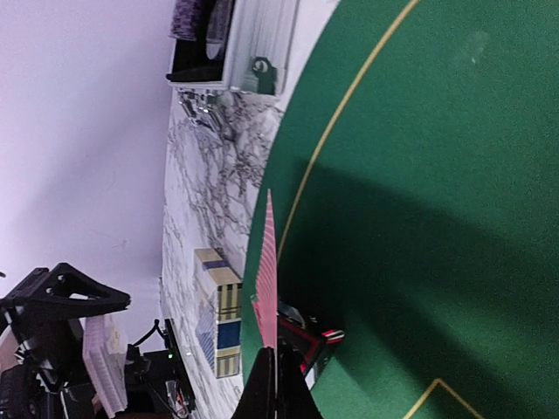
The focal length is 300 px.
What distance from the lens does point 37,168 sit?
0.442 meters

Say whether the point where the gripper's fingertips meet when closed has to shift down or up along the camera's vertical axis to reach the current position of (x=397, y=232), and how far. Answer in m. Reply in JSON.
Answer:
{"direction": "up", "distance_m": 0.044}

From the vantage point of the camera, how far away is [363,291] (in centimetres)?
10.2

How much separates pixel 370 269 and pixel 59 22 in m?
0.571

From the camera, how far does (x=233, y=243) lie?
8.63 inches

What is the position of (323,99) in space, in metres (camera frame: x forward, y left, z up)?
(0.119, -0.021, 0.045)

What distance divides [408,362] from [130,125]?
0.547 meters

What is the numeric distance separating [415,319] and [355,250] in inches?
1.33

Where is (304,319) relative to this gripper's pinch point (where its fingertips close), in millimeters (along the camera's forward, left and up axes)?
(35, -13, 1)

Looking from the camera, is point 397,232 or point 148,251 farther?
point 148,251

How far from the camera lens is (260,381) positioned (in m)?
0.071

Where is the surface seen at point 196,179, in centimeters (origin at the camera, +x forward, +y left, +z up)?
(31.3, 8.1, 3.0)

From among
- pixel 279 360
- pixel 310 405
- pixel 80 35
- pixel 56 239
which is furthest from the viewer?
pixel 56 239

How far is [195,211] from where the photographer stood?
0.321m

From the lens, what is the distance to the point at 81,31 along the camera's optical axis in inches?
14.86

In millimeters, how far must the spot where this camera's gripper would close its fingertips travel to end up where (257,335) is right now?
95

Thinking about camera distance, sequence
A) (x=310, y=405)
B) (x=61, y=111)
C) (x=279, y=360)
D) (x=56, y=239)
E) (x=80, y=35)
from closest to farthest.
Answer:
(x=310, y=405)
(x=279, y=360)
(x=80, y=35)
(x=61, y=111)
(x=56, y=239)

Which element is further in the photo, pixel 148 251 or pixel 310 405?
pixel 148 251

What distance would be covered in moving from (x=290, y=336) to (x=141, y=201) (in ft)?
1.713

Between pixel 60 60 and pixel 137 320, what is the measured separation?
0.629 metres

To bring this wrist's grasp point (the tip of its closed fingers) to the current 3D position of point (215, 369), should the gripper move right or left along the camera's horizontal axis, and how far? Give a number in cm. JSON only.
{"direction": "left", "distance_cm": 4.6}

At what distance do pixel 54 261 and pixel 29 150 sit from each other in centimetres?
25.1

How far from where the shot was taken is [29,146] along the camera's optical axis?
41.8 centimetres

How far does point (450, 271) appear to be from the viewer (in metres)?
0.071

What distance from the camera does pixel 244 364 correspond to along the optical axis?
0.669 ft

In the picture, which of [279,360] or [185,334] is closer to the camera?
[279,360]

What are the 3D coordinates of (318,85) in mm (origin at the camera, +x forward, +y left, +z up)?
(122, -20, 53)
